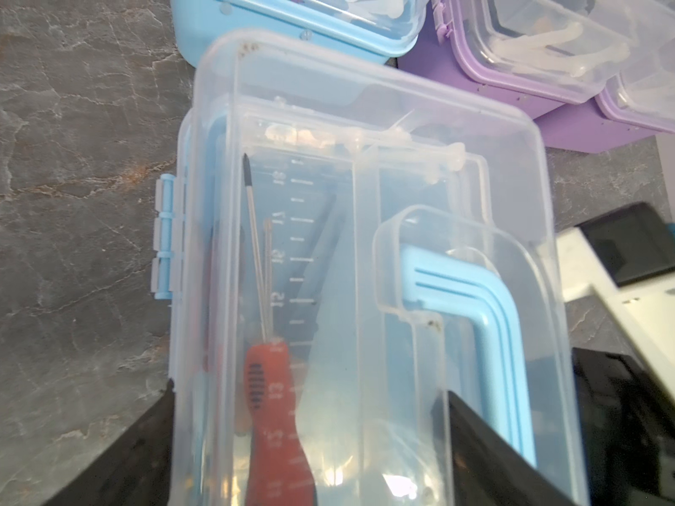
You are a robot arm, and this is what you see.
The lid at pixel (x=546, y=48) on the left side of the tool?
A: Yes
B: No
B
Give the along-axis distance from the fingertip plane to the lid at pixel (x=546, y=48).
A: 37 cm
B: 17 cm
B
